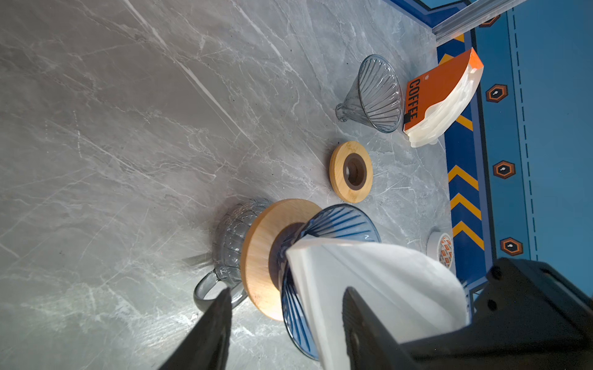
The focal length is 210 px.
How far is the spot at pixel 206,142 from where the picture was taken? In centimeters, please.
approximately 25.4 centimeters

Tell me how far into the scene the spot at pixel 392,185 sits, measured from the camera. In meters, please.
approximately 0.460 meters

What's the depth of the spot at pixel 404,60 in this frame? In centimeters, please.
approximately 51.4 centimeters

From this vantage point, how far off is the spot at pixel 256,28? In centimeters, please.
approximately 29.8 centimeters

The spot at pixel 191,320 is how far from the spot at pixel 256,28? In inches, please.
approximately 14.3 inches

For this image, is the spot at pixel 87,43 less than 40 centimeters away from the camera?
yes

